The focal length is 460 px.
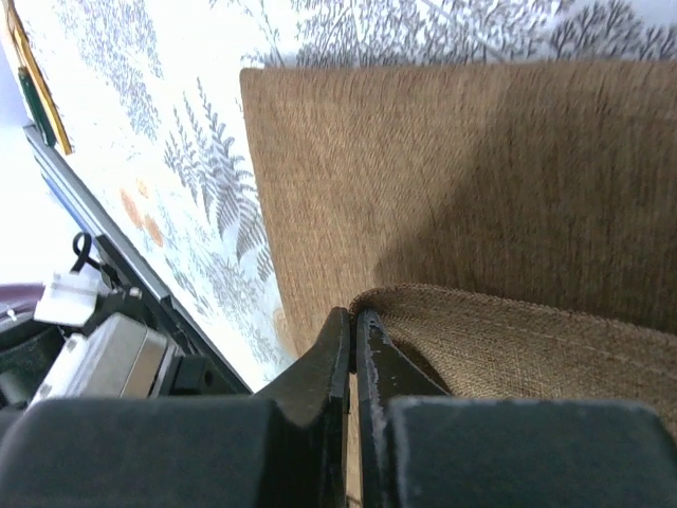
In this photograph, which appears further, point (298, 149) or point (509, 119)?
point (298, 149)

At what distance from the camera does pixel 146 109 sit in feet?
0.887

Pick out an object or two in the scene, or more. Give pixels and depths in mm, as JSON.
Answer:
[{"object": "napkin", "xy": [561, 349], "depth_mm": 101}]

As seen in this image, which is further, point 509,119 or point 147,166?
point 147,166

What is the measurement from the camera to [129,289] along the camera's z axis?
464 mm

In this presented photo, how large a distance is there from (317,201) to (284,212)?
1.9 centimetres

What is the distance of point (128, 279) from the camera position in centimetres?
47.4

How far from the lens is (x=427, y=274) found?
136 mm

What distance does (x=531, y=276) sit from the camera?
11.0 cm

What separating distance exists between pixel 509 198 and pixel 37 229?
757mm

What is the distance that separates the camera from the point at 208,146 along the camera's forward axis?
0.231m

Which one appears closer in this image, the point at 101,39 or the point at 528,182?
the point at 528,182

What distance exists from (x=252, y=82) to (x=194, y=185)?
0.401 ft

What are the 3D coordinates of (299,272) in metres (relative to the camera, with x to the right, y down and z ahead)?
(-0.015, 0.007, 0.180)

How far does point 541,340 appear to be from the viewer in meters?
0.104

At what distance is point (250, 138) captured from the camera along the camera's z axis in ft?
0.549

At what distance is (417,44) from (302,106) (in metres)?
0.041

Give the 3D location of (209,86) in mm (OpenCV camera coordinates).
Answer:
(-57, -74, 205)
